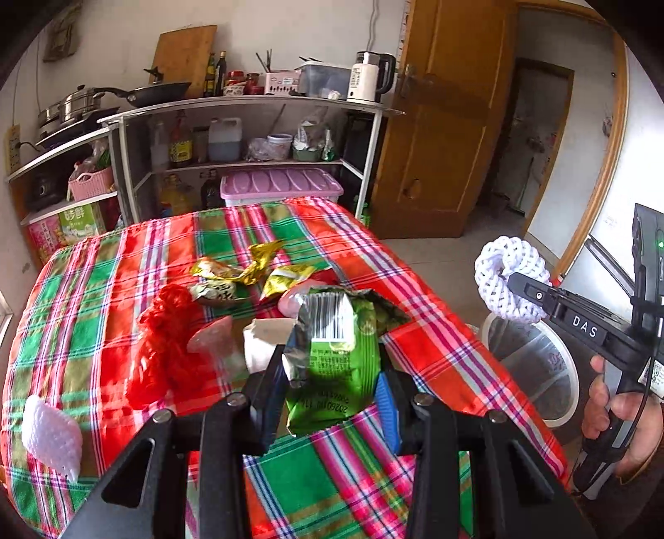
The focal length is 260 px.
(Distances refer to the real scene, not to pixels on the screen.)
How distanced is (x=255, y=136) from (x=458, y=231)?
55.19 inches

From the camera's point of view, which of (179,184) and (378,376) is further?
(179,184)

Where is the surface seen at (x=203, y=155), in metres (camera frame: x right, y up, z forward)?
(-0.590, 0.614, 0.994)

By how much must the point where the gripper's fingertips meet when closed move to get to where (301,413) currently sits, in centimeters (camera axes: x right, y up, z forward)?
(-1.2, -2.2, -2.8)

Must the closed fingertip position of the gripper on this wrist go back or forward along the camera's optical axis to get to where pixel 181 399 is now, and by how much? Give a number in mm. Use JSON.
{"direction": "forward", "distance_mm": 34}

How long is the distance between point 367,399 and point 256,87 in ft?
4.089

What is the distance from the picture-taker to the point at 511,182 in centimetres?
253.9

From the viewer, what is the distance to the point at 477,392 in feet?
0.671

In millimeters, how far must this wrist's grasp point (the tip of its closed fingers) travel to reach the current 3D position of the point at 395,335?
139

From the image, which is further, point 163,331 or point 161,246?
point 161,246

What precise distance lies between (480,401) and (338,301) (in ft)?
0.668

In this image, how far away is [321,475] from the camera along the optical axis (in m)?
0.143

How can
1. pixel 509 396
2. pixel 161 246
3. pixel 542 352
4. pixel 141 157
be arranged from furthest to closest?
1. pixel 141 157
2. pixel 542 352
3. pixel 161 246
4. pixel 509 396

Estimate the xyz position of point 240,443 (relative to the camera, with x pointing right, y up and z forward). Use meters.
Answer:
(-0.026, -0.046, 0.061)

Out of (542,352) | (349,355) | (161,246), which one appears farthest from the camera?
(542,352)

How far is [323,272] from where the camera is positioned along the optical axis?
0.295m

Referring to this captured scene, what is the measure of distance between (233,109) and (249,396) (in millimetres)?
1340

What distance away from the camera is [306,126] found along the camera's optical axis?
972 mm

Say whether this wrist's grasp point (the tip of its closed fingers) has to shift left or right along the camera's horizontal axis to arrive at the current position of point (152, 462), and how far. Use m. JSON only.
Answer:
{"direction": "left", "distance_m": 0.046}

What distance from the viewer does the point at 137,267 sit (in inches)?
10.53

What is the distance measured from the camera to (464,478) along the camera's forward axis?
0.140 metres

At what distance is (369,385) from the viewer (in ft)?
0.317

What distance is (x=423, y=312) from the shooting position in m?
0.279

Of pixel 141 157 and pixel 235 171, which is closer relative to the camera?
pixel 141 157

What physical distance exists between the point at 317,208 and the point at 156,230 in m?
0.279

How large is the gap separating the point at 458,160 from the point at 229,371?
151.4 centimetres

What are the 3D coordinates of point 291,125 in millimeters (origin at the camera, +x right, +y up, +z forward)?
(-196, 836, 1140)
